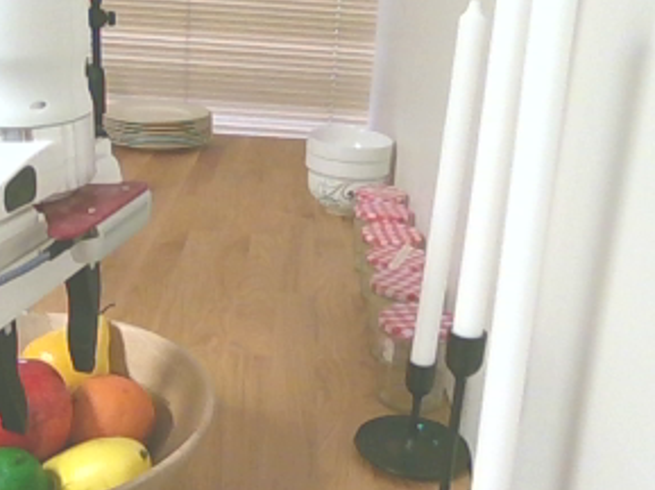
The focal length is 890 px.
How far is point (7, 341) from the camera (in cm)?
59.0
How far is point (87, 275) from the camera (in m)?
0.669
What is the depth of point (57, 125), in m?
0.554
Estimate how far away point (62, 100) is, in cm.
55.3
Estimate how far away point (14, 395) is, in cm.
60.7
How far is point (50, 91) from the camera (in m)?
0.547
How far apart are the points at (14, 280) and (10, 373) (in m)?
0.069
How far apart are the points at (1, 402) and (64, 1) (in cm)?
27.5
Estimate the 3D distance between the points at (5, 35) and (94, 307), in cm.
23.9
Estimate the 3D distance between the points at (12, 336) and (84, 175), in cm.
11.8
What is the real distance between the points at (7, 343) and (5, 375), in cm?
2.4
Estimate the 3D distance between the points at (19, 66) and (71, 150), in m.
0.062
